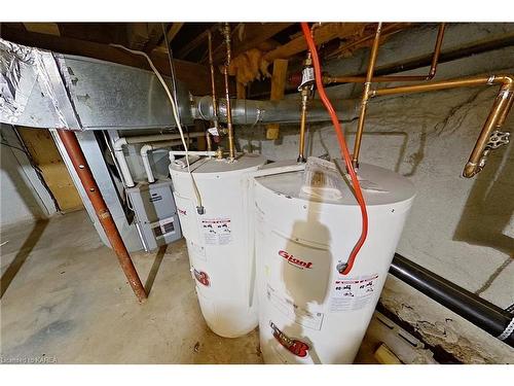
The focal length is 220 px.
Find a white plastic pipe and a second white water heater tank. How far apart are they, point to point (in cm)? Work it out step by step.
White plastic pipe: pixel (141, 140), depth ~ 210.6 cm
Second white water heater tank: pixel (318, 260), depth ~ 85.1 cm
Difference across the image ~ 154.4 cm
Depth difference = 210.6 - 85.1 = 125.5 cm
Straight-line distance = sqrt(difference across the image**2 + depth difference**2) = sqrt(154.4**2 + 125.5**2) = 199.0 cm
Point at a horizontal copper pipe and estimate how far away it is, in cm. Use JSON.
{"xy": [397, 77], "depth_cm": 119.3}
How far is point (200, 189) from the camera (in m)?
1.14
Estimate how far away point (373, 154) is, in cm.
177.5
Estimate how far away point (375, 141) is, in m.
1.74
